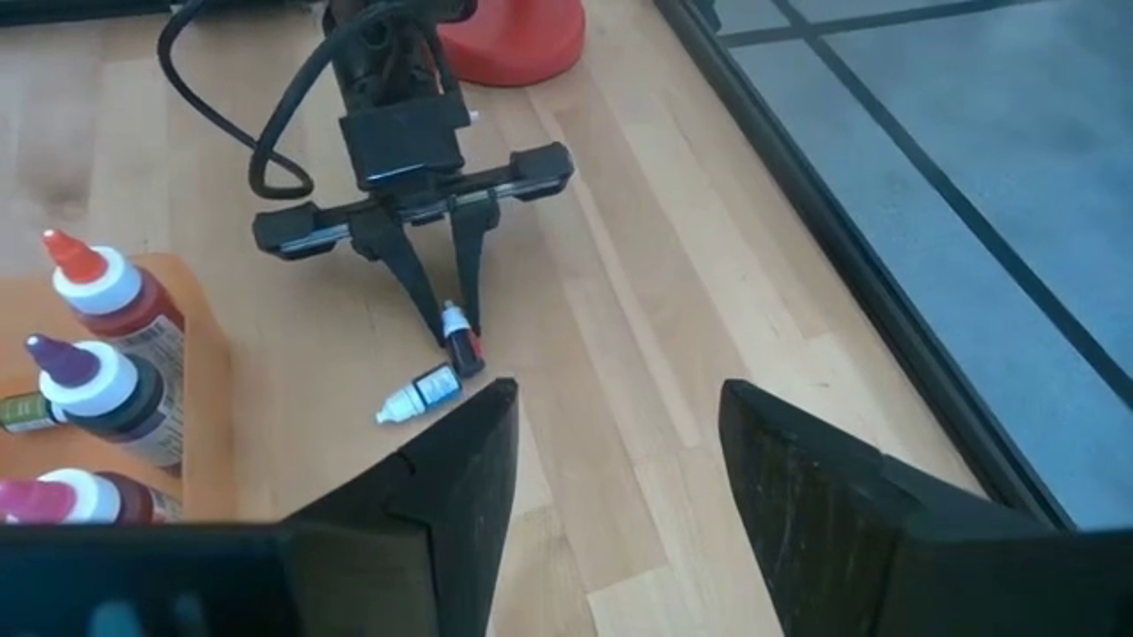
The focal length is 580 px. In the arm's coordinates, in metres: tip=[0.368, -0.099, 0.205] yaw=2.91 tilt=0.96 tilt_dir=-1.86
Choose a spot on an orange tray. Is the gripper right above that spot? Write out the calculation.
Orange tray: at (45, 450)
Where the gripper would land: (554, 595)
Offset right in the image: about -0.266 m
Offset up in the image: about 0.063 m
Image right, in the arm's axes = (cos(yaw), sin(yaw)) = (cos(2.91), sin(2.91)) = (-0.973, 0.230)
Image up, in the arm's axes = (-sin(yaw), cos(yaw)) = (-0.230, -0.973)
Move = offset right * image right + offset up * image up = -0.266 * (-0.973, 0.230) + 0.063 * (-0.230, -0.973) = (0.244, -0.122) m
New position = tip + move = (0.368, -0.099) + (0.244, -0.122) = (0.612, -0.221) m
Length of the move = sqrt(0.244^2 + (-0.122)^2) = 0.273 m
Lined up (within 0.02 m)? 0.273 >= 0.02, so no
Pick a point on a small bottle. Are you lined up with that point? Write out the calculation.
Small bottle: at (100, 383)
Where the gripper would land: (554, 595)
Offset right in the image: about -0.184 m
Offset up in the image: about 0.057 m
Image right, in the arm's axes = (cos(yaw), sin(yaw)) = (cos(2.91), sin(2.91)) = (-0.973, 0.230)
Image up, in the arm's axes = (-sin(yaw), cos(yaw)) = (-0.230, -0.973)
Move = offset right * image right + offset up * image up = -0.184 * (-0.973, 0.230) + 0.057 * (-0.230, -0.973) = (0.166, -0.098) m
New position = tip + move = (0.368, -0.099) + (0.166, -0.098) = (0.534, -0.197) m
Length of the move = sqrt(0.166^2 + (-0.098)^2) = 0.193 m
Lined up (within 0.02 m)? 0.193 >= 0.02, so no
